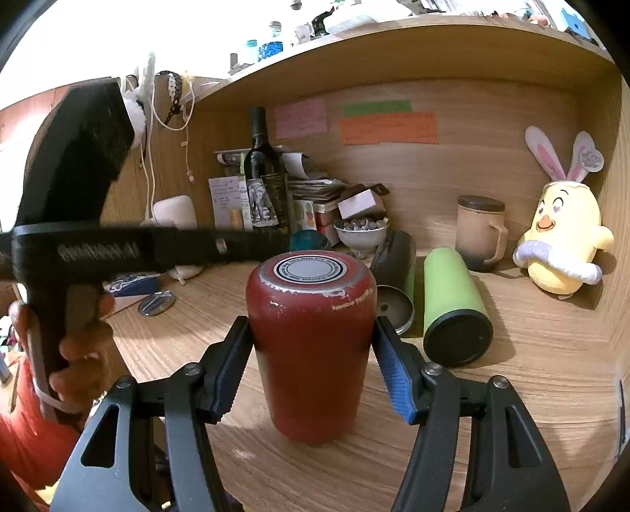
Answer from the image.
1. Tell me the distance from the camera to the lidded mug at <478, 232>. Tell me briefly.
Maybe 31.7 centimetres.
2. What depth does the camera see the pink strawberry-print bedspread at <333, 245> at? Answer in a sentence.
I don't see a pink strawberry-print bedspread.
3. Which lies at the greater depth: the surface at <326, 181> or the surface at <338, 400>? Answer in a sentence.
It's the surface at <326, 181>.
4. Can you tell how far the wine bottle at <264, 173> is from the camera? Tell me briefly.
Close to 40.0 centimetres.
